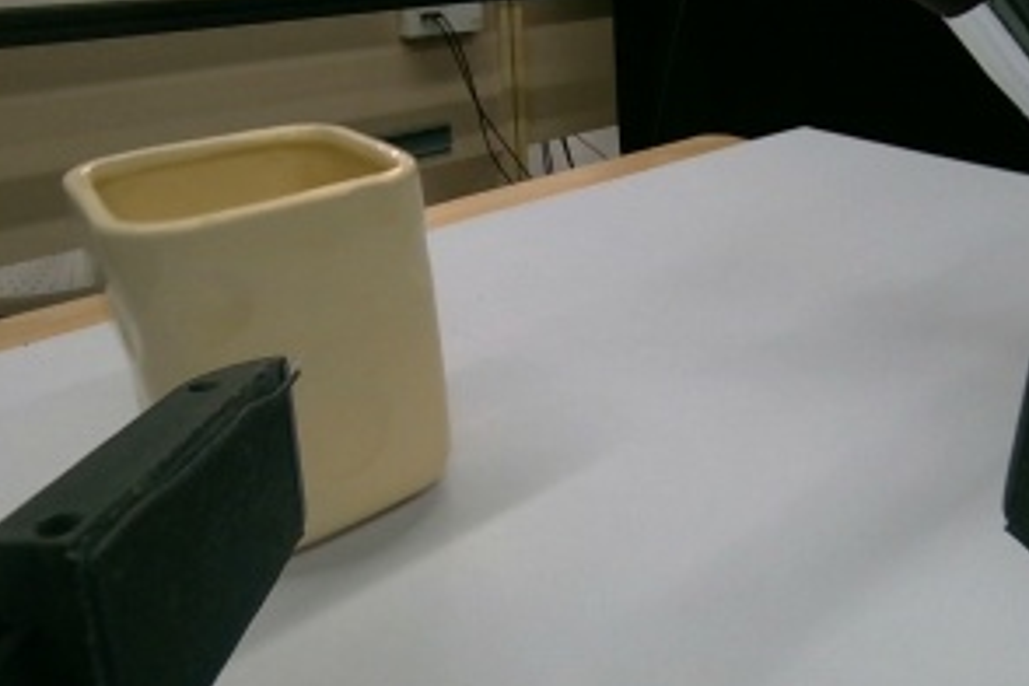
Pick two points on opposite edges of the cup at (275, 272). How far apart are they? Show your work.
Actual size ≈ 12.9 cm
Opposite edges: (225, 137), (367, 517)
Size in pixels = sqrt((367 - 225)^2 + (517 - 137)^2) = 406 px
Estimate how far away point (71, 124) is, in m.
1.203
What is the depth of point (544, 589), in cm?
21.9
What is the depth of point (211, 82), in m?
1.306
